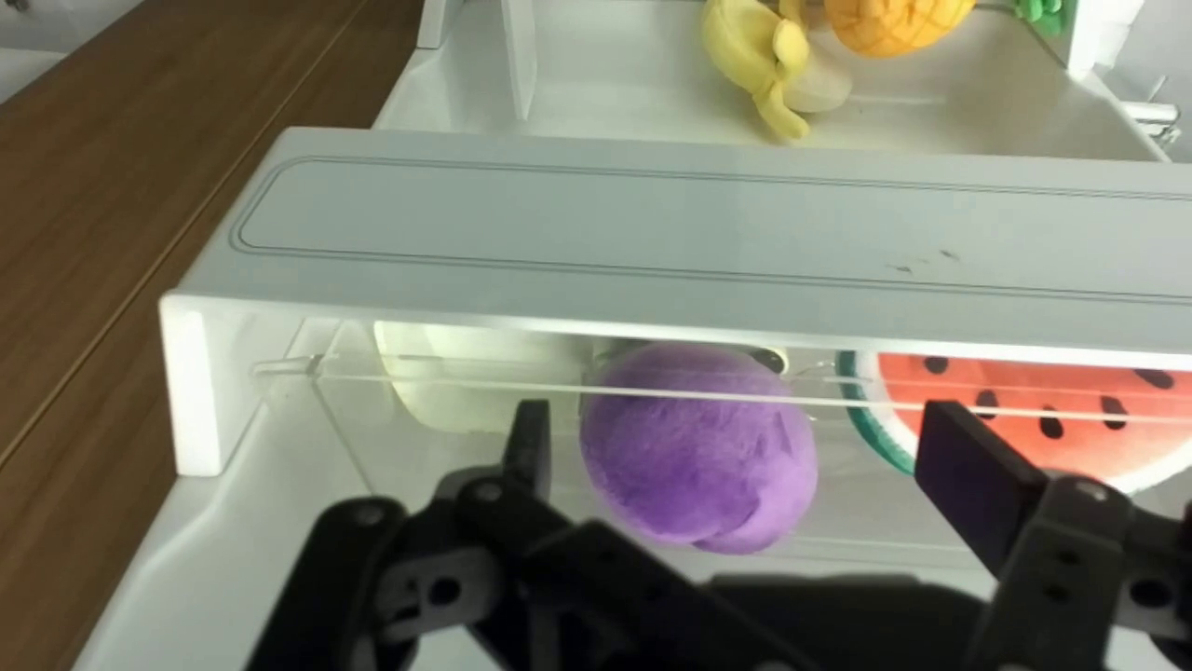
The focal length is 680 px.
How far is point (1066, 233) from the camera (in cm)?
20.4
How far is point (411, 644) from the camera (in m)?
0.112
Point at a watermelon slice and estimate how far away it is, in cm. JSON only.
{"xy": [1071, 383], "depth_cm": 23.5}
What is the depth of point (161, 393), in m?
0.553
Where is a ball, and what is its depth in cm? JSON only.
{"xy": [697, 458], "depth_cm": 20.4}
